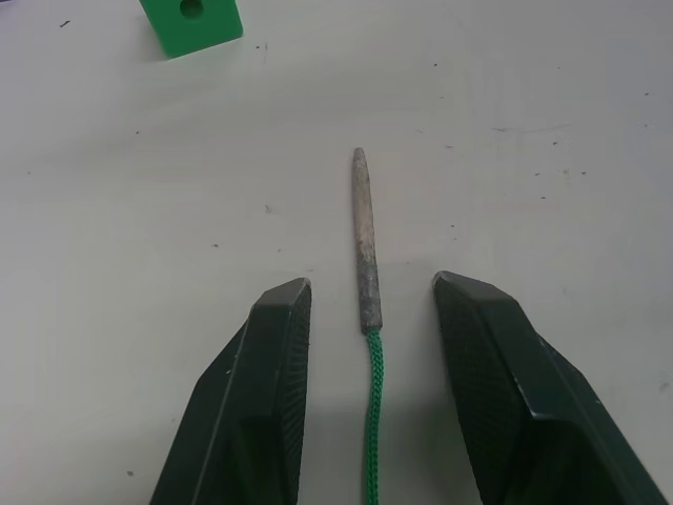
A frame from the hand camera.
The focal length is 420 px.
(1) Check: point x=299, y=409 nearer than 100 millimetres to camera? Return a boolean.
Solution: True
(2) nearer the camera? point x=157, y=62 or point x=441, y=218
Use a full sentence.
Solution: For point x=157, y=62 versus point x=441, y=218, closer to the camera is point x=441, y=218.
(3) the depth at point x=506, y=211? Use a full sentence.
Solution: Measured from the camera, point x=506, y=211 is 106 millimetres away.
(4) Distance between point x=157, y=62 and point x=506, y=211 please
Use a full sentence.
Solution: The Euclidean distance from point x=157, y=62 to point x=506, y=211 measures 124 millimetres.
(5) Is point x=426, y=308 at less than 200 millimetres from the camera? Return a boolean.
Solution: True
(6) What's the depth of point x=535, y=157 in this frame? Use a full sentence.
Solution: Relative to the camera, point x=535, y=157 sits at a depth of 113 millimetres.
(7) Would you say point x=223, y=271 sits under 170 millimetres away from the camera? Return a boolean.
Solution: True
